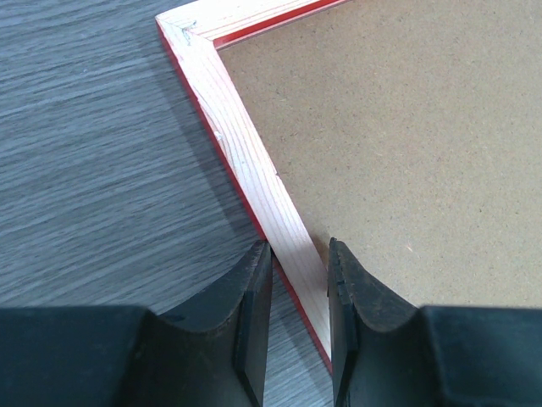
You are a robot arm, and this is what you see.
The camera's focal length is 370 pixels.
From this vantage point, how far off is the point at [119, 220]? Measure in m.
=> 0.146 m.
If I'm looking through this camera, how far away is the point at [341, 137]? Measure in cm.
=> 15.8 cm.
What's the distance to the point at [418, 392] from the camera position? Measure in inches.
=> 1.6 in.
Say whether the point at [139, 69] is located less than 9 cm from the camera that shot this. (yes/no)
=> No.
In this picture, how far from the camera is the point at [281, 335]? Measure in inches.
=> 6.1 in.
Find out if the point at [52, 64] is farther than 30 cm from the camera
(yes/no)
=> No.
